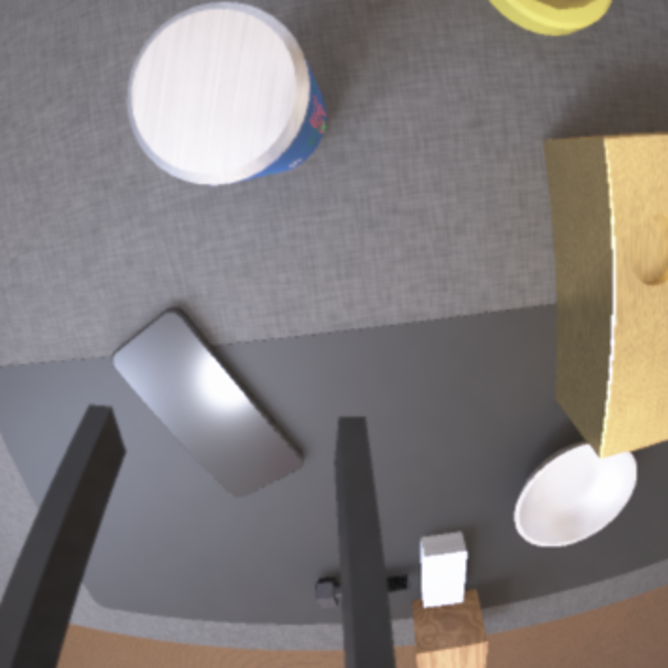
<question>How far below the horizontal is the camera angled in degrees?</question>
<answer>68</answer>
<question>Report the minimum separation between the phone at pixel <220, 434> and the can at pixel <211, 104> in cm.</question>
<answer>10.0</answer>
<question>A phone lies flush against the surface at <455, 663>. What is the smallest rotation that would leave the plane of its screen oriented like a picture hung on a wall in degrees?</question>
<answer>90</answer>
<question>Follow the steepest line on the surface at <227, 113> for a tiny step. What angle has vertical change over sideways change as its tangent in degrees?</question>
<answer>0</answer>
